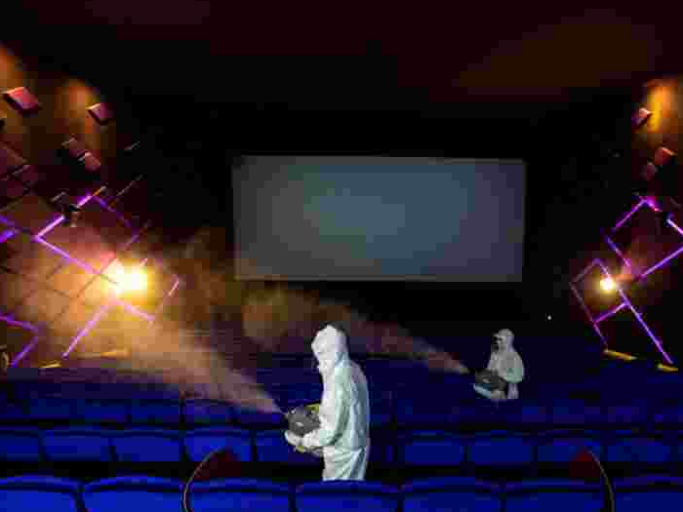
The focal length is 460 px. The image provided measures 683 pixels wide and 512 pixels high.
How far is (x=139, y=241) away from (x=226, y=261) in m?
2.29

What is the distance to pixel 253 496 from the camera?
2.53m

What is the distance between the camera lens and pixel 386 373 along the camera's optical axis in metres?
6.39

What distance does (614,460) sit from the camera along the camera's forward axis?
325 centimetres

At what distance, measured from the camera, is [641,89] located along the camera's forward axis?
7.59 m

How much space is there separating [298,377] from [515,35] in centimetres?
503

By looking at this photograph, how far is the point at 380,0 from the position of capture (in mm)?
4831

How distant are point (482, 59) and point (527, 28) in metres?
1.05

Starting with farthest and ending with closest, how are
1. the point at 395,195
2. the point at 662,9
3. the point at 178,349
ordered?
the point at 395,195, the point at 178,349, the point at 662,9

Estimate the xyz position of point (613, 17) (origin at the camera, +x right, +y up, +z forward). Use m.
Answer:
(3.00, 2.63, 4.86)

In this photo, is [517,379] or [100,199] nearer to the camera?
[517,379]

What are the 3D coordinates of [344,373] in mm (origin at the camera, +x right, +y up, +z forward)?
(36, -788, 3061)

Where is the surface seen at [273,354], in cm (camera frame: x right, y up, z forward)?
(-110, -167, 786)

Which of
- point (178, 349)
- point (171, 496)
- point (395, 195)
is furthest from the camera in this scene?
point (395, 195)

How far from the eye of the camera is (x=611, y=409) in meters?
4.16

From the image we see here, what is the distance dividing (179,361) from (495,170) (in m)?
7.99

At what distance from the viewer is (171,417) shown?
14.8ft

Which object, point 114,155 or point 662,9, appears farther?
point 114,155

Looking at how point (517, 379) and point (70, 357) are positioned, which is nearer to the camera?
point (517, 379)

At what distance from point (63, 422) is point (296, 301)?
6810 millimetres

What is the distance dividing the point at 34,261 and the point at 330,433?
5.90 m

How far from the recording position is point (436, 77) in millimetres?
7123

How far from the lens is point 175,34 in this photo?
20.1 ft
